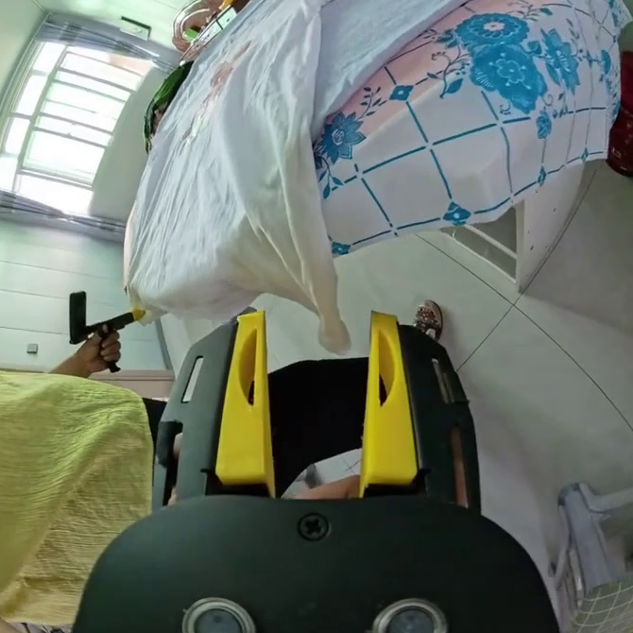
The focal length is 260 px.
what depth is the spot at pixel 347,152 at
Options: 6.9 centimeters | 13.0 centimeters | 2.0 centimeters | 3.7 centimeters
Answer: 13.0 centimeters
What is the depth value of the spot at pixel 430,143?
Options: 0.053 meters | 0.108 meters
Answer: 0.108 meters
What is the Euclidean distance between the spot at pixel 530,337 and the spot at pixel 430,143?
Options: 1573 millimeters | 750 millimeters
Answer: 750 millimeters
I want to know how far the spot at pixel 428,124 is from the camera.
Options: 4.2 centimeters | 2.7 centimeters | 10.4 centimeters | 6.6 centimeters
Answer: 10.4 centimeters
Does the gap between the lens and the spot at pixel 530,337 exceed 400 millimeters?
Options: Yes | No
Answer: Yes
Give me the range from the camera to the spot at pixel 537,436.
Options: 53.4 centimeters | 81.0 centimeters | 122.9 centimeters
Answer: 53.4 centimeters
